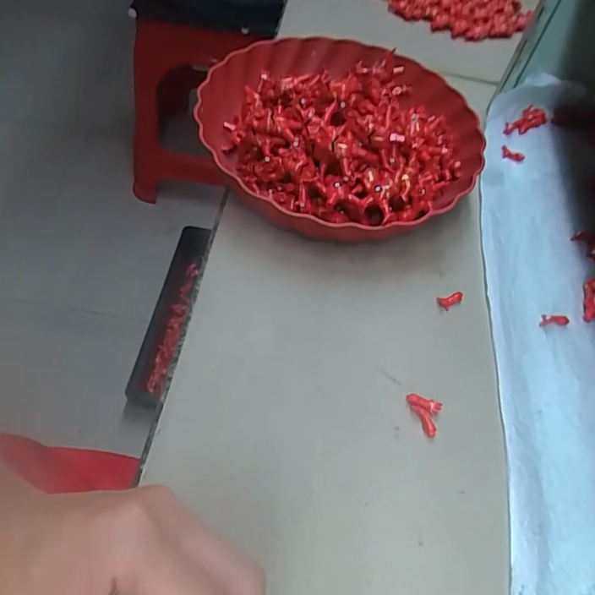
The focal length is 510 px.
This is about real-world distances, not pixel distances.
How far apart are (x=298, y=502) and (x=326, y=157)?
9.49 inches

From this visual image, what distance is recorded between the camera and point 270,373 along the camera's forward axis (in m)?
0.35

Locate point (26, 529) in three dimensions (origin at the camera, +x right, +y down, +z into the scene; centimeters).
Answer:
(-9.8, 8.4, 18.4)

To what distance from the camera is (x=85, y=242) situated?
4.602 ft

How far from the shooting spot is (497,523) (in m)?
0.31

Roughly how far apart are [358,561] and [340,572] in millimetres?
12

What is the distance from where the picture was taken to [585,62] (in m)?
0.47

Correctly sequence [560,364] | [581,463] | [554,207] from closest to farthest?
[581,463] < [560,364] < [554,207]

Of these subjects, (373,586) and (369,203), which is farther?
(369,203)

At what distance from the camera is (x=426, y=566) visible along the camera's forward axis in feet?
0.96

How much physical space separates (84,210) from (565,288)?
130.0 cm

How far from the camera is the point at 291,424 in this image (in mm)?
328

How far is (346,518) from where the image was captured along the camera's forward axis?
0.981 ft

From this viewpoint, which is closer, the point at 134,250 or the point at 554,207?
the point at 554,207

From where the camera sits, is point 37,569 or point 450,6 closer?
point 37,569

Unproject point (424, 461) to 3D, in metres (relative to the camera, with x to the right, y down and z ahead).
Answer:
(0.081, 0.104, 0.325)

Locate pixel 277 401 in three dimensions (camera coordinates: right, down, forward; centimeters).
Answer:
(-1.3, 6.8, 33.6)

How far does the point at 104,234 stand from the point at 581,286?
124.7 centimetres

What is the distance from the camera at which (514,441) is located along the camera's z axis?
1.099 feet

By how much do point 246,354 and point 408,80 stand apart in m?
0.31

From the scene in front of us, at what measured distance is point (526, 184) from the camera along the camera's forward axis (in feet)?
1.50

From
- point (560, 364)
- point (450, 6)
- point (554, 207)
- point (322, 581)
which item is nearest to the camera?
point (322, 581)
